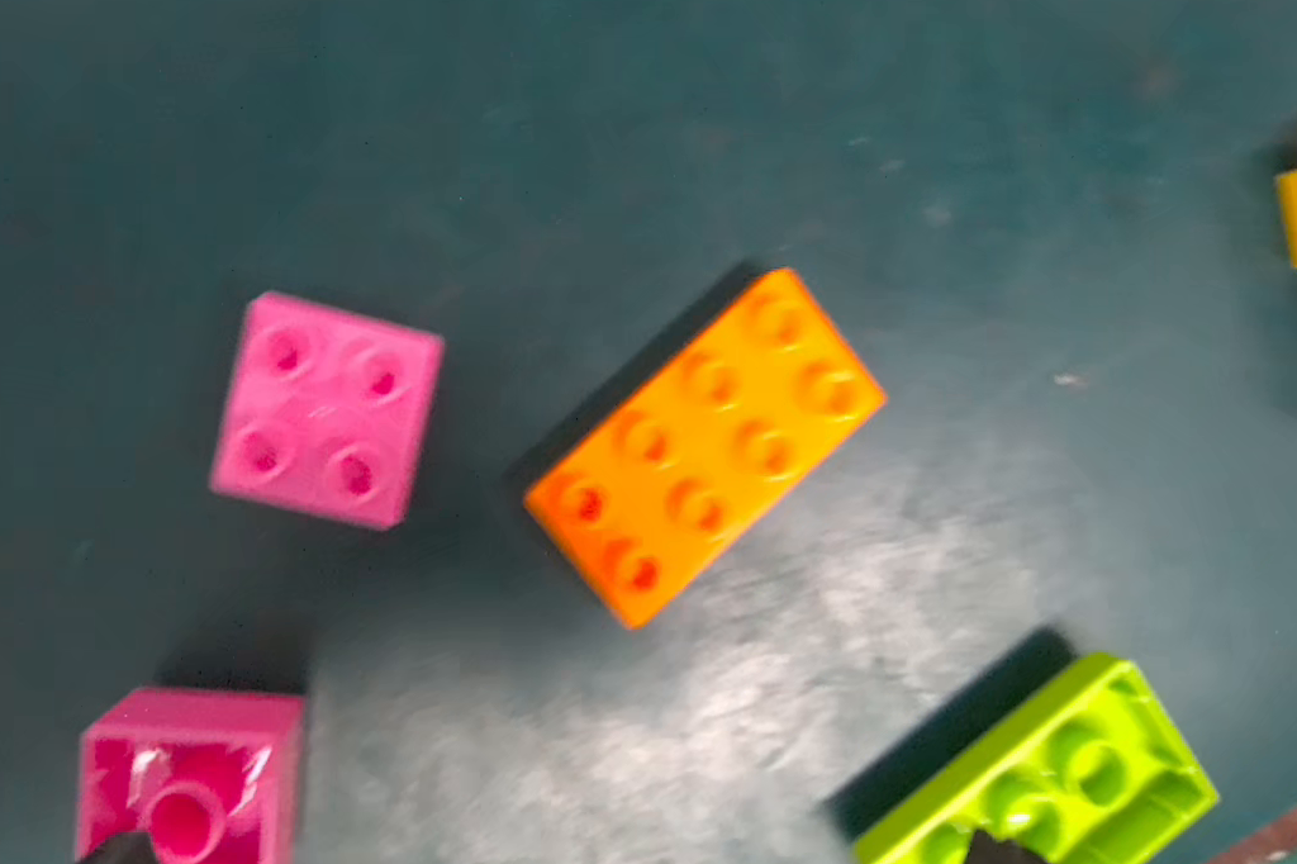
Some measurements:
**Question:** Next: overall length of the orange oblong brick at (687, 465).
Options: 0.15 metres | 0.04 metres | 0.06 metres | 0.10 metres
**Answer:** 0.06 metres

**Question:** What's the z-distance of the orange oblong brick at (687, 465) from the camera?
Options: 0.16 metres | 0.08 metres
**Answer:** 0.16 metres

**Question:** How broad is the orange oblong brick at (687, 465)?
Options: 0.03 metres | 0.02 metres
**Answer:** 0.03 metres

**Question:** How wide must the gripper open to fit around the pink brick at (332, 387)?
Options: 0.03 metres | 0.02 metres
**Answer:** 0.03 metres

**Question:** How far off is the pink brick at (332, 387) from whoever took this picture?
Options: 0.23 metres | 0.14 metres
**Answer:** 0.14 metres

